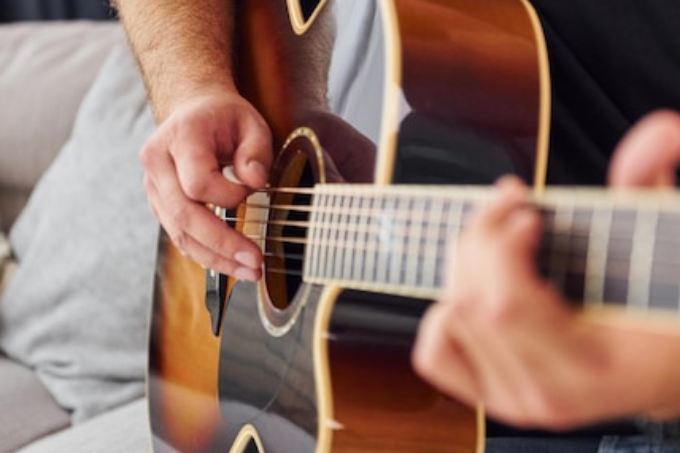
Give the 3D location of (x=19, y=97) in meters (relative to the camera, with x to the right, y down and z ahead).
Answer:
(-0.57, -0.23, 1.78)

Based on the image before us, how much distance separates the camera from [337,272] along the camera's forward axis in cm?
71

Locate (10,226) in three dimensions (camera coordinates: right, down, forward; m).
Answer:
(-0.59, 0.00, 1.78)

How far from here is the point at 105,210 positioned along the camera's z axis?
4.86 ft

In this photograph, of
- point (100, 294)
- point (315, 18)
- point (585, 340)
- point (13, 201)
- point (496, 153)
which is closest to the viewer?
point (585, 340)

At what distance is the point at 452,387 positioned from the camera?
21.4 inches

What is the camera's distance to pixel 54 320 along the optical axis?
1498mm

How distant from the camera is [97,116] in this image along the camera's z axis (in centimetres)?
156

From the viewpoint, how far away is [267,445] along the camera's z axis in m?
0.86

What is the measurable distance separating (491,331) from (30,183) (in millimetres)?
1439

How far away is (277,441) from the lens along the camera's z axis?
32.9 inches

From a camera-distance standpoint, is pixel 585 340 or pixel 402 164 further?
pixel 402 164

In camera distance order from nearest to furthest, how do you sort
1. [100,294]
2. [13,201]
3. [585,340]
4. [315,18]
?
[585,340] → [315,18] → [100,294] → [13,201]

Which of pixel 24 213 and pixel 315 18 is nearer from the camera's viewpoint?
pixel 315 18

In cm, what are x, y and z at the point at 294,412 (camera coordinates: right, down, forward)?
(-4, 15, 80)

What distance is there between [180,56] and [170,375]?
13.6 inches

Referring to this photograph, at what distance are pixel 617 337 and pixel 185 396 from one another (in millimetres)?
652

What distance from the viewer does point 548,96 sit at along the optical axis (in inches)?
27.7

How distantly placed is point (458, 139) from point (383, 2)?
0.41 feet

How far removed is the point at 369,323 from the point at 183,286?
412 millimetres

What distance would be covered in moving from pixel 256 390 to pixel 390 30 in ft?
1.15

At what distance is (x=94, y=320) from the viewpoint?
1.46 metres

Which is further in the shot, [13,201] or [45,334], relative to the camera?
[13,201]
